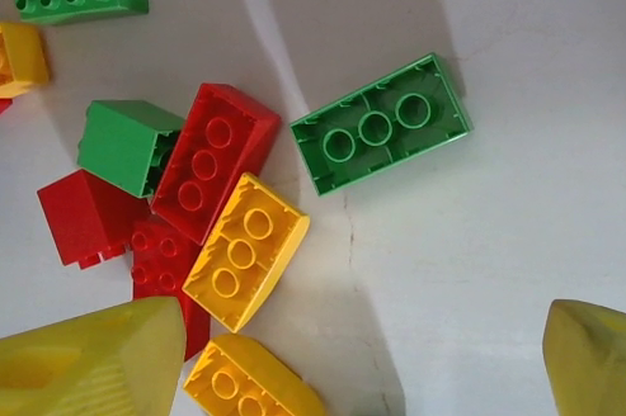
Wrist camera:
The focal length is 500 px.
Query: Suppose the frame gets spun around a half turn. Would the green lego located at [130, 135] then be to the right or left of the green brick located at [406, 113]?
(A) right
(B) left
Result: (A)
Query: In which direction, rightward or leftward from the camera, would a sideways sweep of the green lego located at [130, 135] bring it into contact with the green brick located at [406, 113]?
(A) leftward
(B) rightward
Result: (B)
